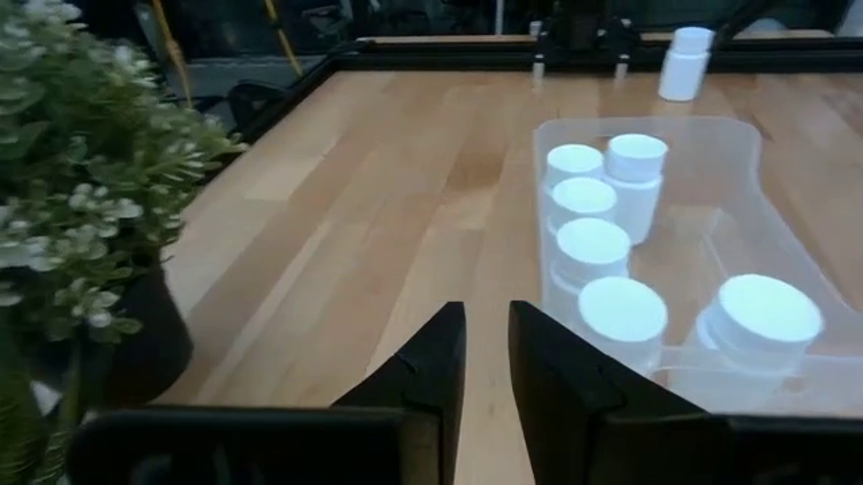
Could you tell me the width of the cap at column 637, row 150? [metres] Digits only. 0.034
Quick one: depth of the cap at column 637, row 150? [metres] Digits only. 0.283
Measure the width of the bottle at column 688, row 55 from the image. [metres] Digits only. 0.045
